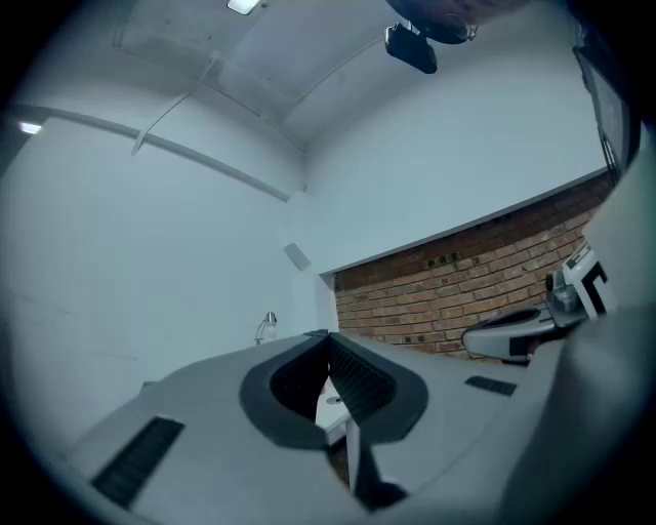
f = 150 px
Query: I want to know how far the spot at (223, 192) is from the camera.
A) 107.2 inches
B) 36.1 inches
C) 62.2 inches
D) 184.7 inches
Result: B) 36.1 inches
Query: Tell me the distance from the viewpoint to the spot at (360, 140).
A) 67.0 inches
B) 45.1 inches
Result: B) 45.1 inches
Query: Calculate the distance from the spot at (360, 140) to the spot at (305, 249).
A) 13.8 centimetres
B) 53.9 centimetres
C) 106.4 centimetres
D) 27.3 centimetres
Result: C) 106.4 centimetres
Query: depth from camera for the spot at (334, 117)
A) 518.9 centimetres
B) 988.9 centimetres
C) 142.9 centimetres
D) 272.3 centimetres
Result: C) 142.9 centimetres
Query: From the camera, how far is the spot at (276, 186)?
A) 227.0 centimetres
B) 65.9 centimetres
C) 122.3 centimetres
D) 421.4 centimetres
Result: C) 122.3 centimetres
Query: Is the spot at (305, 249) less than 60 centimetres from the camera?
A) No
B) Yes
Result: A) No
